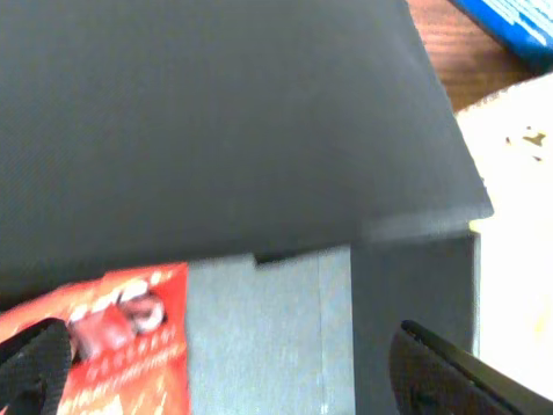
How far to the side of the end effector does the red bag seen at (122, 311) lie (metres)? left by 0.038
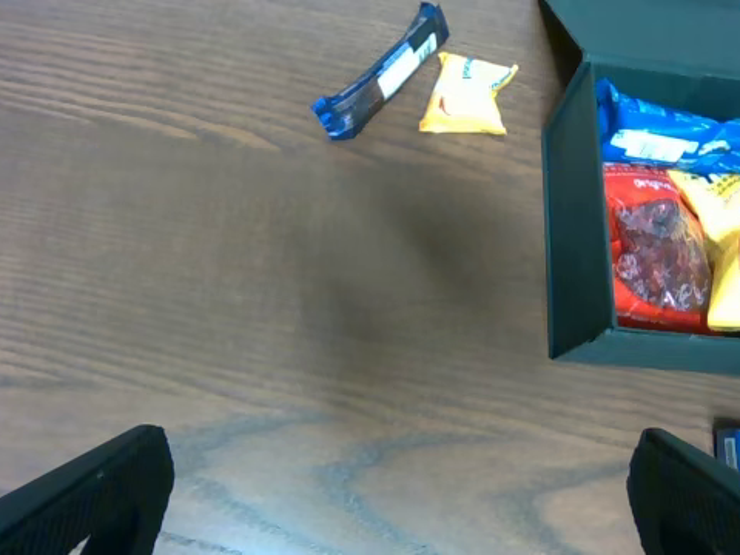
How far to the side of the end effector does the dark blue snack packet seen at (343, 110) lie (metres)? left by 0.038
